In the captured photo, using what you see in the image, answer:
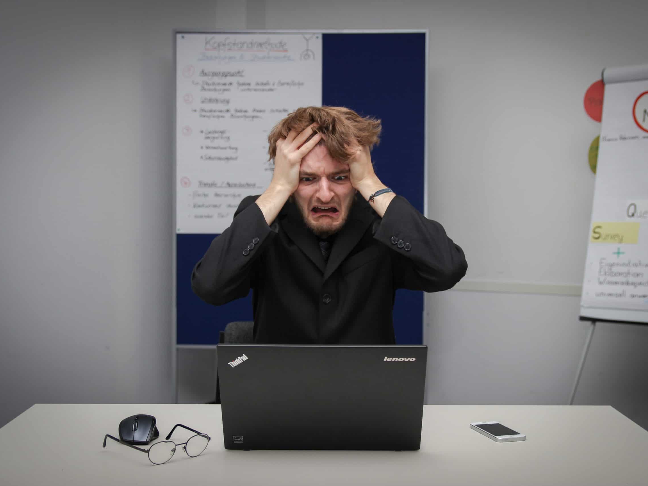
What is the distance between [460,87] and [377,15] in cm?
62

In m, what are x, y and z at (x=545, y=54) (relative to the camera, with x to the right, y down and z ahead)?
(1.24, -1.06, 2.99)

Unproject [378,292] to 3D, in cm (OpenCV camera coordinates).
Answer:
(18, 16, 177)

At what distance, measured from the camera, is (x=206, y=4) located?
3.05 metres

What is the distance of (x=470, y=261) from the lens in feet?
10.1

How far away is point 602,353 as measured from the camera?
304cm

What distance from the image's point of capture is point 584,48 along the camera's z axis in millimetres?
2962

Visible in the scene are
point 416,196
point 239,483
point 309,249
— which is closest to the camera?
point 239,483

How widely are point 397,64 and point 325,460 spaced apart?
2.20 metres

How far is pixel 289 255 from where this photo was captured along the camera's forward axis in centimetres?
174

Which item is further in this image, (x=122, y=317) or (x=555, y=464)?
(x=122, y=317)

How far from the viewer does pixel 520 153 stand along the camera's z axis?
3027 mm

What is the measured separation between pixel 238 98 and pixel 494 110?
143 centimetres

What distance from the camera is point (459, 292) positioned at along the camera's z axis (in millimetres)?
3075

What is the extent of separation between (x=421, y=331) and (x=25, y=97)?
256cm

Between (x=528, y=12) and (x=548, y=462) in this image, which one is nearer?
(x=548, y=462)

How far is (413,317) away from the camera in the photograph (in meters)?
2.81

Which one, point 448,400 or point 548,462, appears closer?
point 548,462

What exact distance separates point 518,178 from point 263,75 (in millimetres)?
1527

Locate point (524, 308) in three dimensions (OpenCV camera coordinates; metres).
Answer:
(1.15, 0.38, 3.07)

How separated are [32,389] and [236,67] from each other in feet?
7.09

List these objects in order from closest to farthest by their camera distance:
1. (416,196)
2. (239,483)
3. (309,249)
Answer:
(239,483) → (309,249) → (416,196)

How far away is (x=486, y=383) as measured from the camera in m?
3.10
